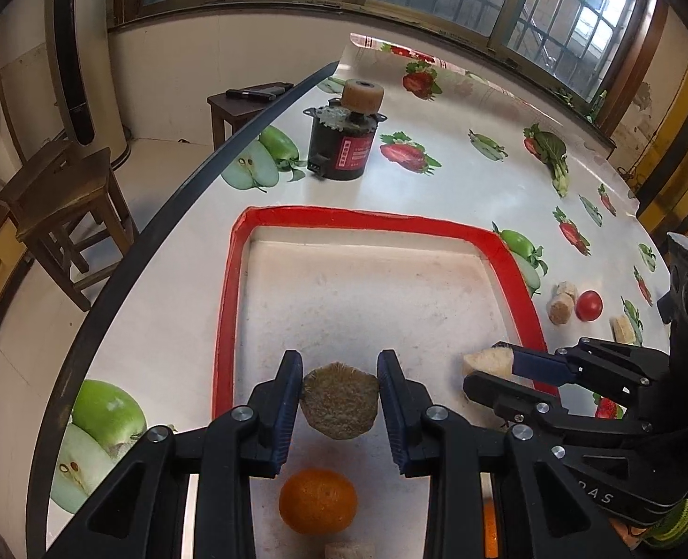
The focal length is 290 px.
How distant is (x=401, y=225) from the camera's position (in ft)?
0.67

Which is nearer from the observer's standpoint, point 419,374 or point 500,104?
point 419,374

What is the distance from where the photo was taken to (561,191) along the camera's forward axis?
378 millimetres

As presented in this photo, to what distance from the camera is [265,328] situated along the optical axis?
0.17 meters

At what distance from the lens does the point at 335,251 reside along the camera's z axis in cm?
20.7

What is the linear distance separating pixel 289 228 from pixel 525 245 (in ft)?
0.82

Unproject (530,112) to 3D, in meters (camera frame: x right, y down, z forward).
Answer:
(0.378, -0.338, 0.422)

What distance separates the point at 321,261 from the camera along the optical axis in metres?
0.20

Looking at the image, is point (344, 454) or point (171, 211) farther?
point (171, 211)

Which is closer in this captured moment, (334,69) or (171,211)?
(171,211)

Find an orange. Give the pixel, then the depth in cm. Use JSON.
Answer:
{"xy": [318, 500], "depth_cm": 9.5}

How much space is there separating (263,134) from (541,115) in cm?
54.7

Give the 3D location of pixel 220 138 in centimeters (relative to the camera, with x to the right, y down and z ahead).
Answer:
(-52.3, -60.7, 104.9)

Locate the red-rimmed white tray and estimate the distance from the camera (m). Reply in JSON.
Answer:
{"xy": [226, 314], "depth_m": 0.139}

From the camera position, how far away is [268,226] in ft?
0.62

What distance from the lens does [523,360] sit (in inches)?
5.74

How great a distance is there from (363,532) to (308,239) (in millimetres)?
191

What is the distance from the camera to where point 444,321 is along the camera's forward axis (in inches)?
7.59

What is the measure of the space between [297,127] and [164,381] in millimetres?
265

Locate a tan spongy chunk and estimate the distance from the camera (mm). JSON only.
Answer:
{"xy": [340, 405], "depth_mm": 109}
